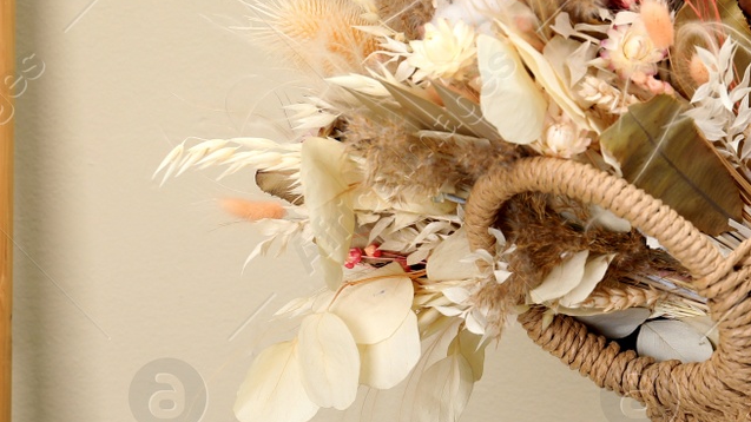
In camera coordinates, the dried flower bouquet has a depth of 87.0 cm.
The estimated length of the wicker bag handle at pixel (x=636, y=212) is 16.2 cm.
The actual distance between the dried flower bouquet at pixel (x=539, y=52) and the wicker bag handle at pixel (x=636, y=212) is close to 11.3 cm.
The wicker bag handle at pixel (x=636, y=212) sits 82.1 cm from the camera.
